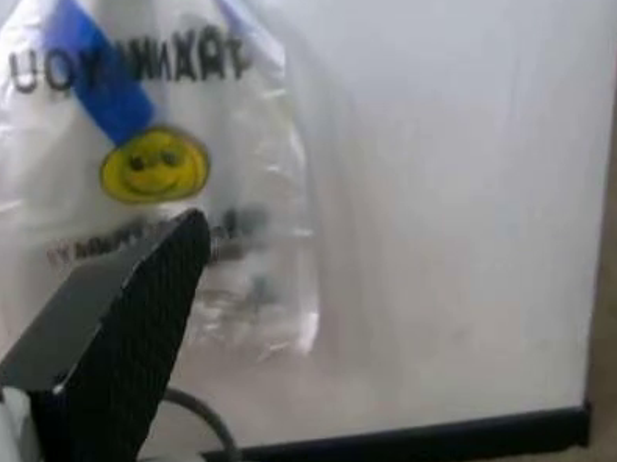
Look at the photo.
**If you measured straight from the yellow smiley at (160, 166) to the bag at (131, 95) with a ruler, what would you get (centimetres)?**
6.0 cm

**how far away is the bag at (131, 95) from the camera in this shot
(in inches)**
20.0 in

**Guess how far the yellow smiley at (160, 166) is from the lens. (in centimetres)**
53.4 cm

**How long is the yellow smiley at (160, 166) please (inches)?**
4.0 in

